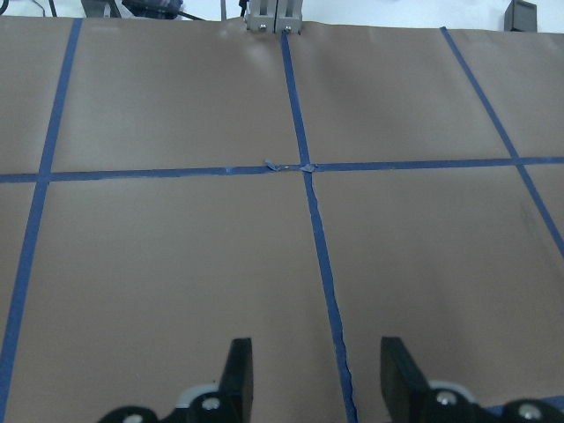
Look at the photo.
Out of the spot at (410, 376) and the spot at (152, 351), which is closer in?
Answer: the spot at (410, 376)
Can you tell how far the spot at (57, 389) is from the camera? Don't use digits.
Answer: twenty-nine centimetres
Estimate the true distance between the spot at (243, 325) and the spot at (152, 351). Don't use digits.
Answer: seven centimetres
depth from camera for the spot at (93, 377)
Don't use digits.
Answer: twenty-nine centimetres
Along the viewing direction, how far away is the spot at (233, 337)? Don't use digits.
Answer: thirty-two centimetres
the depth at the spot at (243, 325)? Don't use digits.
Answer: thirty-two centimetres
